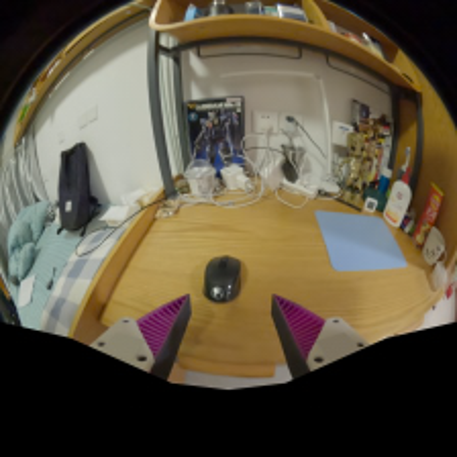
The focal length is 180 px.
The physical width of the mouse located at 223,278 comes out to 5.7 cm.
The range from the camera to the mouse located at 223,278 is 28.0 cm.
